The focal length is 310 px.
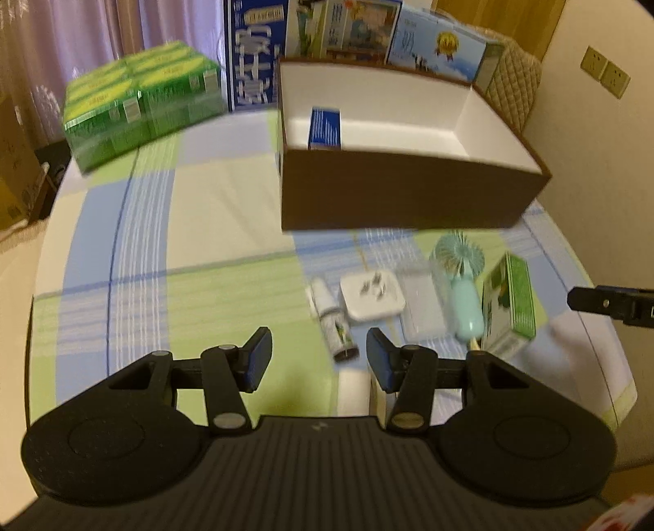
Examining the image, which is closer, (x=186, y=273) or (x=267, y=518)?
(x=267, y=518)

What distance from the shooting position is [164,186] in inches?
14.40

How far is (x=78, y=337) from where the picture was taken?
0.791 ft

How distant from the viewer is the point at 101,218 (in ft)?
1.064

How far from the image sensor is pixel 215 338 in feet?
0.887

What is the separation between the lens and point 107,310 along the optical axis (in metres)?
0.265

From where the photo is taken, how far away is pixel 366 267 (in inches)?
13.17

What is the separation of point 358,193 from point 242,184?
0.163m

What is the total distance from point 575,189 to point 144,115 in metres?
1.130

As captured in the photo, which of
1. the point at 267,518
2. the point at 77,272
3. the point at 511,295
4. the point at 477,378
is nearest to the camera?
the point at 267,518

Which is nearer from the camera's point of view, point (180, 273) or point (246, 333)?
point (246, 333)

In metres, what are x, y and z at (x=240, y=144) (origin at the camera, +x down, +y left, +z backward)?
(-0.173, 0.119, -0.425)

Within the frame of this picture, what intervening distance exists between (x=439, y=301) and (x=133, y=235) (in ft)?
1.200

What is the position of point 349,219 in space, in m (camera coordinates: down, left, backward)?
(-0.045, -0.033, -0.339)

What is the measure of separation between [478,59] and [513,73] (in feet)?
1.266

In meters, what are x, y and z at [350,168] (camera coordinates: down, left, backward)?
(-0.085, -0.028, -0.273)

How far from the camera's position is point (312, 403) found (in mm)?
247

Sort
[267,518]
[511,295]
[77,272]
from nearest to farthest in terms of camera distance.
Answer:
[267,518] < [511,295] < [77,272]

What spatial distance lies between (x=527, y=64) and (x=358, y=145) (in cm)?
67.3

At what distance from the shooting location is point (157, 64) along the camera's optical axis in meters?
0.388

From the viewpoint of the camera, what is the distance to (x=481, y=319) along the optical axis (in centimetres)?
28.0

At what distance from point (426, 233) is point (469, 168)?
111 mm

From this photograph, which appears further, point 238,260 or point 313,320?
point 238,260
